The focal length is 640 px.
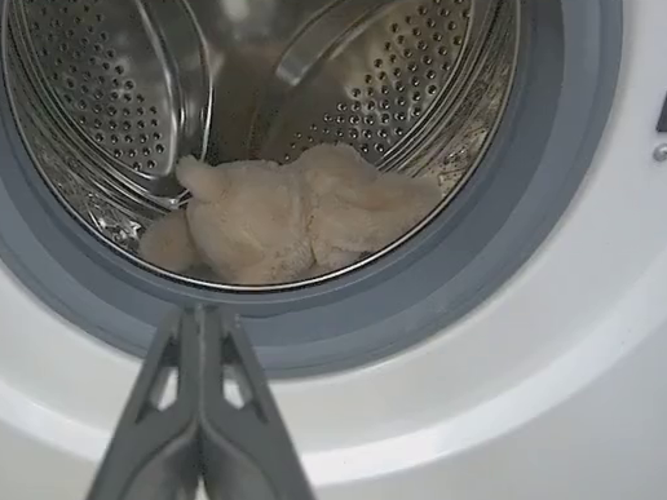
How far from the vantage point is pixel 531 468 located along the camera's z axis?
44.0 centimetres

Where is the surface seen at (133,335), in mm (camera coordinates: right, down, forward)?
(-124, 53, 375)

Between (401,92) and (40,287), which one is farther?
(401,92)

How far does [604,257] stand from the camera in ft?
1.269

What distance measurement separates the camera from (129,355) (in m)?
0.385

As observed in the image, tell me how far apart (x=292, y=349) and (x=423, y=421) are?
0.350 feet

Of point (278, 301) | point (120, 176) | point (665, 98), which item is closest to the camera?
point (665, 98)

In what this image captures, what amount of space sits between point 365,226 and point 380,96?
19.6 centimetres

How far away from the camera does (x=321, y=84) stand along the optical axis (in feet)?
2.290

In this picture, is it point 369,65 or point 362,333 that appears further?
point 369,65

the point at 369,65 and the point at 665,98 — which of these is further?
the point at 369,65

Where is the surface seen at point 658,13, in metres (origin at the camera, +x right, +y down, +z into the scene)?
(0.146, -0.108, 0.322)

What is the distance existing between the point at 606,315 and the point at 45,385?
352 millimetres

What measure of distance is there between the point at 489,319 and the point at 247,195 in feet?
0.886

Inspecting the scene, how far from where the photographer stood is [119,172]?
2.006 feet

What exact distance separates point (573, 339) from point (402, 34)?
0.403 metres

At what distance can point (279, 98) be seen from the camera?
69.2cm

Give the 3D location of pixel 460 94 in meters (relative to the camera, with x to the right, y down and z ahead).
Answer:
(0.125, -0.157, 0.688)

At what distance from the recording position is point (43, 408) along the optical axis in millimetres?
391

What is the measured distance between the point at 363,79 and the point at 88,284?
436 millimetres

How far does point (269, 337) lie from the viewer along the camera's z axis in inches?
16.12

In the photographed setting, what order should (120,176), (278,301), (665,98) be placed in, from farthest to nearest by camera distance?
(120,176) → (278,301) → (665,98)

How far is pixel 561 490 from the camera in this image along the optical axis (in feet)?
1.492
